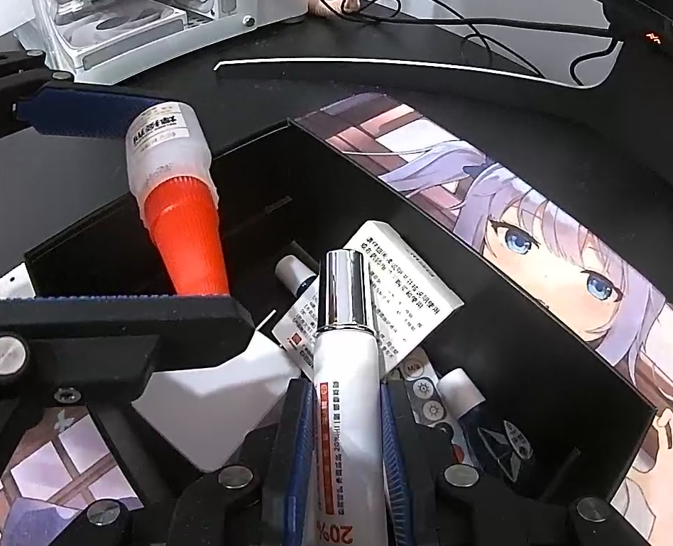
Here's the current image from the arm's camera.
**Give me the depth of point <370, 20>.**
44.4cm

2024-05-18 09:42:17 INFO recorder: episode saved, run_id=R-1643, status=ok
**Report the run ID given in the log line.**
R-1643

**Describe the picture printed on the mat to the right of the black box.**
anime girl with purple hair

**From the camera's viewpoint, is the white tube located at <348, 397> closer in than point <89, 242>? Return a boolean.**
True

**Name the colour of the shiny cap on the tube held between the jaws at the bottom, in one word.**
Silver

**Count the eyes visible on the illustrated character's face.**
There are two eyes visible.

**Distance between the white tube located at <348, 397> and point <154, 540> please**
6.2cm

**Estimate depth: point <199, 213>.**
9.6cm

